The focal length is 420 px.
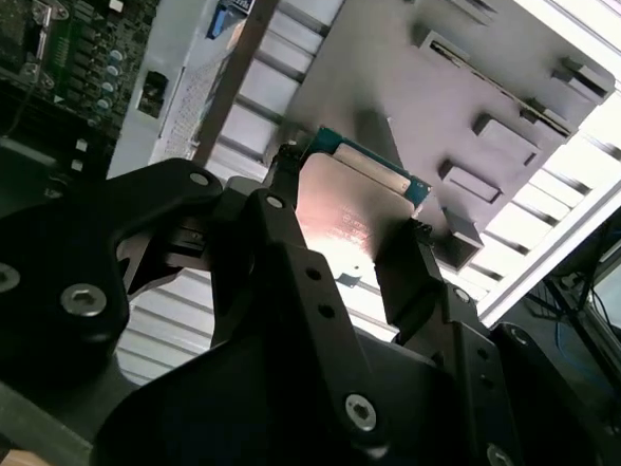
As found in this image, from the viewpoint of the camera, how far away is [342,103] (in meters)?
0.344

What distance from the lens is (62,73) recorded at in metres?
0.323

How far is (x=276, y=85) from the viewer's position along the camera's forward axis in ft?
1.129

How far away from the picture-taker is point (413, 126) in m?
0.352

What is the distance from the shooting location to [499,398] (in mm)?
80

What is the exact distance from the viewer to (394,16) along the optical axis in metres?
0.308

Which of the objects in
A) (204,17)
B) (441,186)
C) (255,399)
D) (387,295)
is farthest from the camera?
(441,186)

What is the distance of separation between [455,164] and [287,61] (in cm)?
16.8

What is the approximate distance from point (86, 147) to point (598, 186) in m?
0.454

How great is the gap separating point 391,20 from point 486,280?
0.925 ft

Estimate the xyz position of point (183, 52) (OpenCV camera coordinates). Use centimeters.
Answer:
(-5.2, -7.4, 17.2)

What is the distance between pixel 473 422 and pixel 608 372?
1.197m

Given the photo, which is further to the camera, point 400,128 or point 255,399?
point 400,128

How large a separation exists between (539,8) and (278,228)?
0.315m

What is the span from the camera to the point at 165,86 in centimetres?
18.0

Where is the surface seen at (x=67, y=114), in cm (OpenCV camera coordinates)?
(-19.8, -9.6, 34.1)

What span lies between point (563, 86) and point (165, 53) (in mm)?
307

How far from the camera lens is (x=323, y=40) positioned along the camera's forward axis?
1.063ft

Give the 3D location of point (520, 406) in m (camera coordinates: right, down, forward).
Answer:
(0.049, 0.041, 0.097)

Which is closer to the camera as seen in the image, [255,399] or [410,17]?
[255,399]

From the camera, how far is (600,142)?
360 mm

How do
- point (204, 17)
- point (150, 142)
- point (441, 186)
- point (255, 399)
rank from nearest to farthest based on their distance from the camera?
point (255, 399)
point (204, 17)
point (150, 142)
point (441, 186)

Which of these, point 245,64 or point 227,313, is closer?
point 227,313
